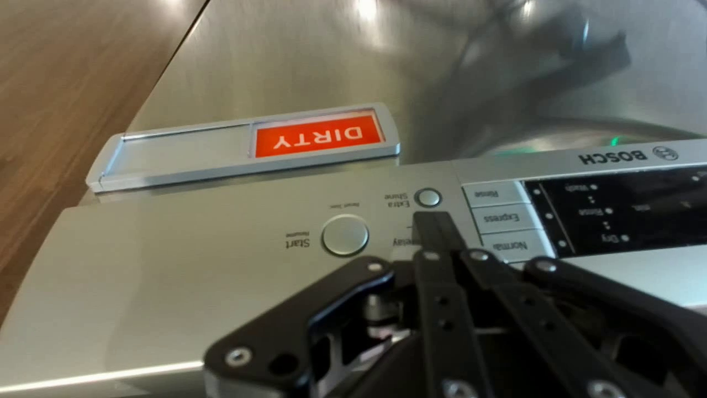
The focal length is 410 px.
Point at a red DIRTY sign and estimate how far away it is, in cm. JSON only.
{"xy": [317, 135], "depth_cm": 25.0}
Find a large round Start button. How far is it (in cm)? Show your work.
Location: (345, 234)
Endpoints: (321, 236), (369, 236)
Apparent size = 369 − 321 = 48 px
Actual size ≈ 2.2 cm
Depth = focal length × actual size / apparent size = 410 × 2.2 / 48 = 18.8 cm
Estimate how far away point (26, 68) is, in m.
0.404
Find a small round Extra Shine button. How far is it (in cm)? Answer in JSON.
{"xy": [427, 197], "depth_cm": 19.6}
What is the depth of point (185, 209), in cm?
20.5
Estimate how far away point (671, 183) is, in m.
0.199
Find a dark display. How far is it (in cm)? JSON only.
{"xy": [634, 213], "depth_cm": 18.8}
